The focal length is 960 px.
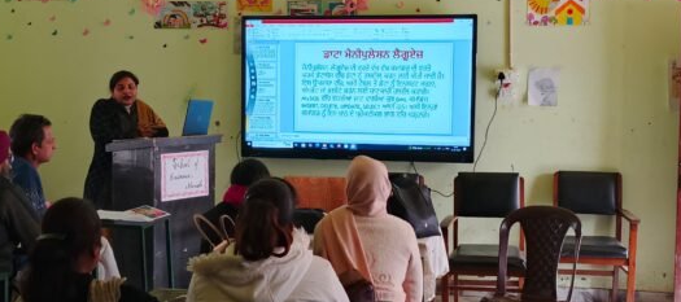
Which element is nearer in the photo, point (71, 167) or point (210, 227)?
point (210, 227)

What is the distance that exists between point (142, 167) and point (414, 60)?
1.98 meters

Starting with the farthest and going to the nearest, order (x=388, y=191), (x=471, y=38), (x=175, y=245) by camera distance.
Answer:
1. (x=471, y=38)
2. (x=175, y=245)
3. (x=388, y=191)

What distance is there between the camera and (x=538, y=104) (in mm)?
5905

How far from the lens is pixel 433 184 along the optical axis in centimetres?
608

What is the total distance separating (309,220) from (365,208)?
2.50ft

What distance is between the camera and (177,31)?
6252mm

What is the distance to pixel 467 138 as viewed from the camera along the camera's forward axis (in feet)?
19.2

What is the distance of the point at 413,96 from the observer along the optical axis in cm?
588

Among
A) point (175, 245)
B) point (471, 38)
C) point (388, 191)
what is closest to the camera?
point (388, 191)

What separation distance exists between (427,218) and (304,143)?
5.14 ft

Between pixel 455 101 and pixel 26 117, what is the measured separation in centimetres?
266

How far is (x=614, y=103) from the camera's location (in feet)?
19.2

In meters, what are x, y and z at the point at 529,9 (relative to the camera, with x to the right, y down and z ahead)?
(1.15, -0.86, 5.84)

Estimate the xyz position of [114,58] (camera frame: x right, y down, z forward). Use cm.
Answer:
(-150, -61, 635)

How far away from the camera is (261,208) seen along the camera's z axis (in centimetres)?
233

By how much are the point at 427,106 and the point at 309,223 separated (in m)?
1.93

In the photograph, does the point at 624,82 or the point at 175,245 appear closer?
the point at 175,245

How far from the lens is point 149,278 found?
15.1ft

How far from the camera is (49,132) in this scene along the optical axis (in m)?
4.25

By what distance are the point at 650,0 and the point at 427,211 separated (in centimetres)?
211

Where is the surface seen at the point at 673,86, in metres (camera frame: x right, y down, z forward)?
(2.00, -0.39, 5.76)

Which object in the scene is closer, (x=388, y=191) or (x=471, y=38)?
(x=388, y=191)
